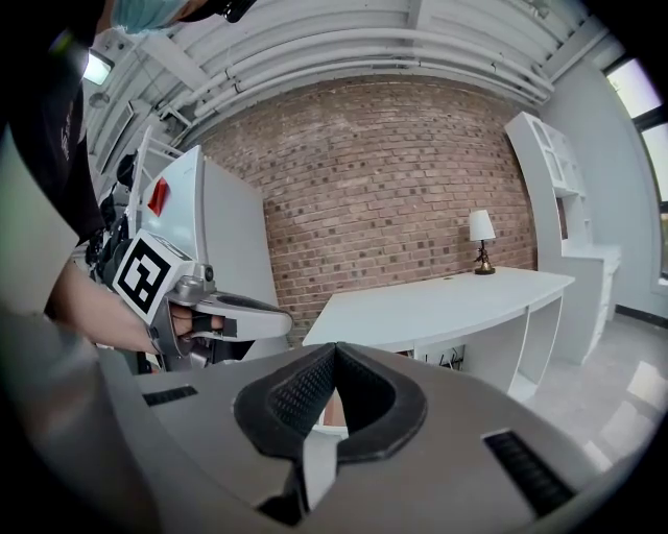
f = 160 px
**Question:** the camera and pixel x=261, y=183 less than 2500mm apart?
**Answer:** yes

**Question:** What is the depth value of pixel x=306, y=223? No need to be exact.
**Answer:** roughly 1044mm

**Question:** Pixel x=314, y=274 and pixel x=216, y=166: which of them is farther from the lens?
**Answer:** pixel x=314, y=274

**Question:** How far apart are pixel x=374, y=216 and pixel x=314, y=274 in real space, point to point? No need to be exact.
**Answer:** roughly 555mm

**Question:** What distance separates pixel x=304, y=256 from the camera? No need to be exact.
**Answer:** roughly 1061mm

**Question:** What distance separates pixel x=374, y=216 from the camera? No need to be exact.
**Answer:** roughly 993mm

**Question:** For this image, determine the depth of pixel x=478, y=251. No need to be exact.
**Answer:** roughly 923mm

